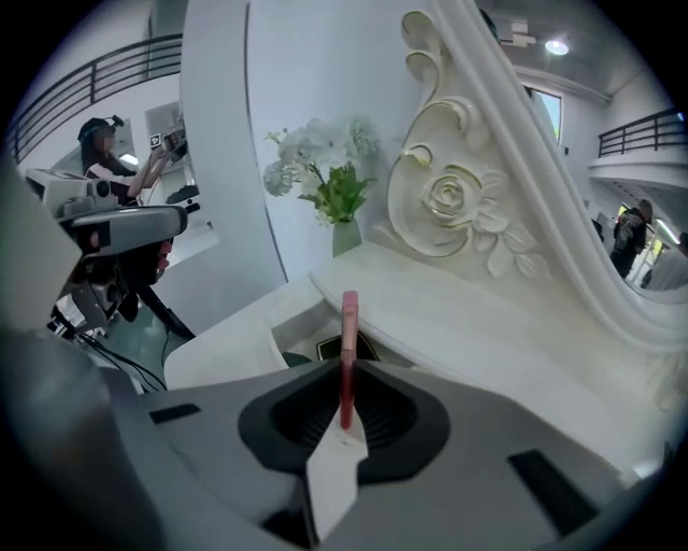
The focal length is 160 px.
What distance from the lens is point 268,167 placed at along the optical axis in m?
0.158

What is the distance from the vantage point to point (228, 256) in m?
0.627

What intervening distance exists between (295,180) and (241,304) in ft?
2.630

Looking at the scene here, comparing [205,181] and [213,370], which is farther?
[205,181]

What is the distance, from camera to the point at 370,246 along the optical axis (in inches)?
10.23

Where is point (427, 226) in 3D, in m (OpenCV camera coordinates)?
(0.103, -0.066, 0.188)

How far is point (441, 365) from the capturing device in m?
0.109

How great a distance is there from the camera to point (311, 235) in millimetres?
498

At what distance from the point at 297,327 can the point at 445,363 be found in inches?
6.56

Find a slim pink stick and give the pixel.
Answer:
[346,324]

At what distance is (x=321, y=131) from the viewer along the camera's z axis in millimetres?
127

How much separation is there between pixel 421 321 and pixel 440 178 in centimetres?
14.5

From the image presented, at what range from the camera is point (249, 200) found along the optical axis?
1.946ft

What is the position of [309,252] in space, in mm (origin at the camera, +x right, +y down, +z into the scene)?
(-130, -93, 563)

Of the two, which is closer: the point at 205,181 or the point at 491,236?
the point at 491,236

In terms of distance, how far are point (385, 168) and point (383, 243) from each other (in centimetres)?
12.1

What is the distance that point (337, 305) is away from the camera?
0.553ft

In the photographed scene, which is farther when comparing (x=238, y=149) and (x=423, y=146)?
(x=238, y=149)
